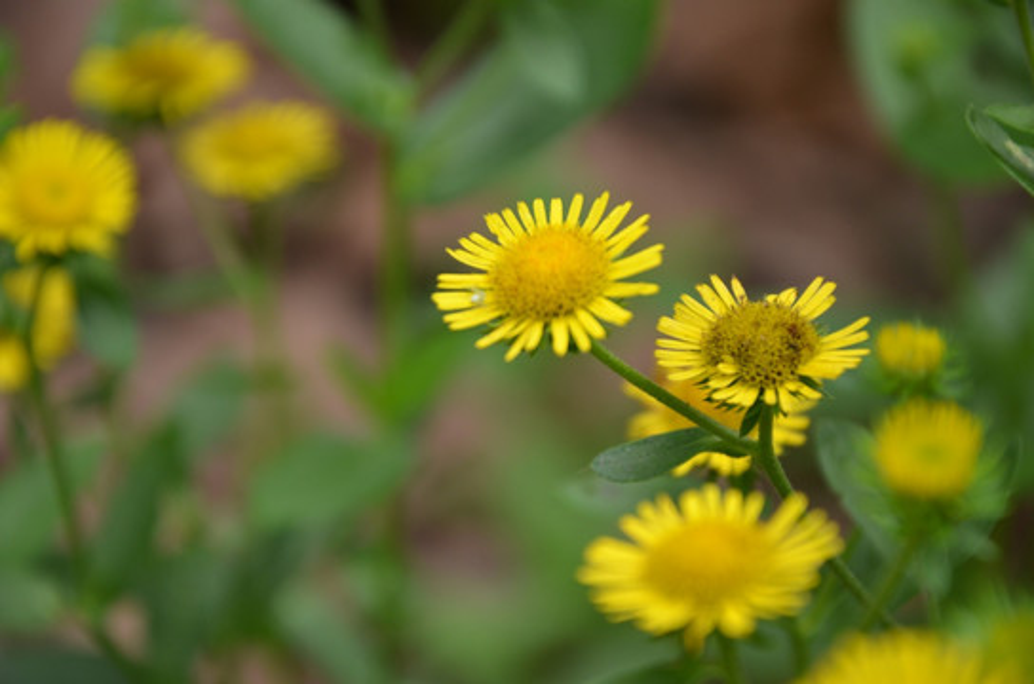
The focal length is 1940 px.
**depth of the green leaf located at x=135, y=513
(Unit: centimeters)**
33.0 centimeters

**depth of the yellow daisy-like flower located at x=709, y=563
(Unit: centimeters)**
21.3 centimeters

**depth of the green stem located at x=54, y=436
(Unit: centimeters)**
30.1 centimeters

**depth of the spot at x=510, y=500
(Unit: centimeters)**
42.6 centimeters

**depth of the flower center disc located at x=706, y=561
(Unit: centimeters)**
21.3 centimeters

